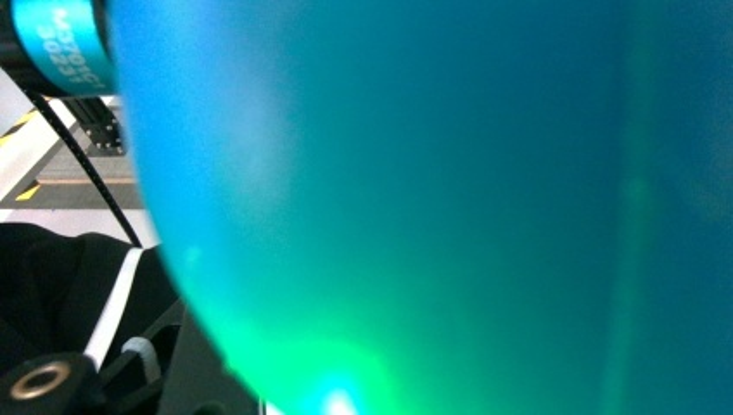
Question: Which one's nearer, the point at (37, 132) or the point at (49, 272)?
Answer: the point at (49, 272)

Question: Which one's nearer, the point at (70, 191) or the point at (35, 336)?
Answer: the point at (35, 336)

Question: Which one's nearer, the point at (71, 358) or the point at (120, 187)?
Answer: the point at (71, 358)

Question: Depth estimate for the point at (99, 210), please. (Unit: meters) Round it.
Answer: 1.3 m

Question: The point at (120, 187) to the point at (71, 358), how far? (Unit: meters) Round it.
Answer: 1.5 m

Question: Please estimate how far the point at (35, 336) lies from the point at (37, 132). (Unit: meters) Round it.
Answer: 1.7 m

